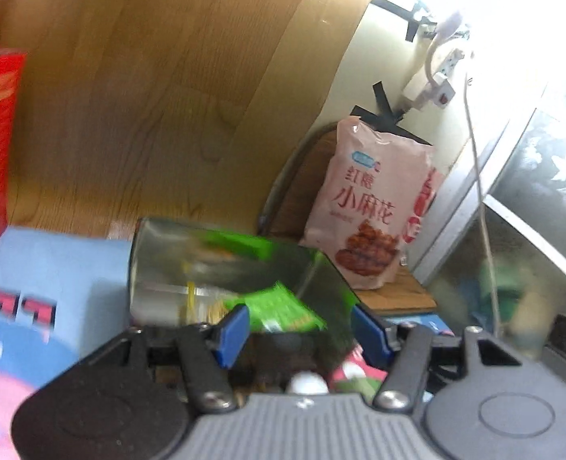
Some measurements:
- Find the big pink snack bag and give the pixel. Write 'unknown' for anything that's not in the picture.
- (374, 214)
